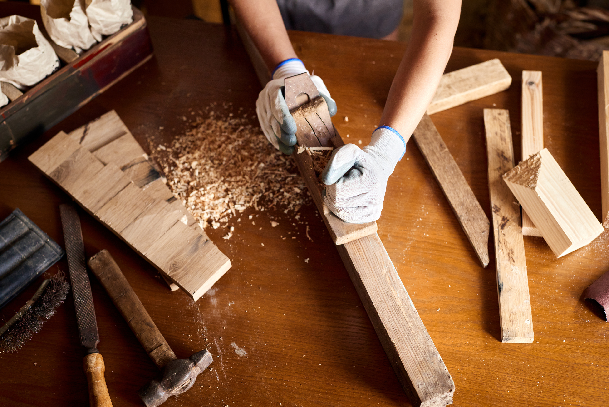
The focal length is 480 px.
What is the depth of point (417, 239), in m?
0.737
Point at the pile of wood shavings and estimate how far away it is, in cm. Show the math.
Location: (229, 170)
Edges: (153, 150), (307, 192)
Apparent size = √((307 − 153)² + (192 − 150)²) = 160 px
Actual size ≈ 26.6 cm
Depth = focal length × actual size ÷ apparent size = 480 × 26.6 ÷ 160 = 79.8 cm
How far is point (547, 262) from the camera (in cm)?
71.6
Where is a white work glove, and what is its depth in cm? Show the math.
Location: (361, 175)
Edges: (336, 214), (393, 129)
Apparent size = √((393 − 336)² + (214 − 129)²) = 102 px
Actual size ≈ 14.1 cm
Depth = focal length × actual size ÷ apparent size = 480 × 14.1 ÷ 102 = 66.4 cm
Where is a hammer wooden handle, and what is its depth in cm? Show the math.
Location: (131, 308)
Edges: (95, 254), (166, 363)
Apparent size = √((166 − 95)² + (363 − 254)²) = 130 px
Actual size ≈ 18.3 cm
Depth = focal length × actual size ÷ apparent size = 480 × 18.3 ÷ 130 = 67.6 cm
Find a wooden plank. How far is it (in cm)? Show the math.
Location: (508, 233)
Edges: (495, 109), (519, 343)
Apparent size = √((519 − 495)² + (343 − 109)²) = 235 px
Actual size ≈ 34.9 cm
Depth = focal length × actual size ÷ apparent size = 480 × 34.9 ÷ 235 = 71.3 cm
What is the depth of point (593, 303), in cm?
68.8
